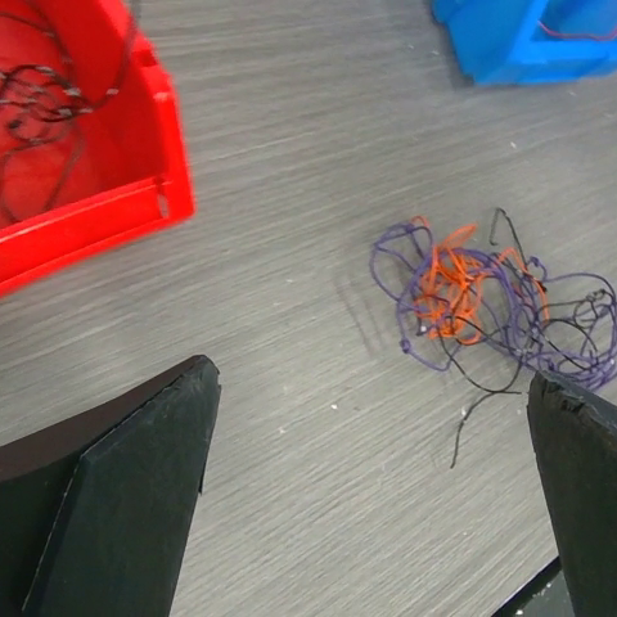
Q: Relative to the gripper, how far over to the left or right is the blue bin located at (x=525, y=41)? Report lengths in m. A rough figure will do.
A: right 0.10 metres
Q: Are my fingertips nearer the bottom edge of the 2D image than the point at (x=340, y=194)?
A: yes
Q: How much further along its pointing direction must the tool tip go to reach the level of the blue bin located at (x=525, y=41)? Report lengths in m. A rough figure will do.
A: 0.28 metres
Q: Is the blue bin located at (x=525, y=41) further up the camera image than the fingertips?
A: yes
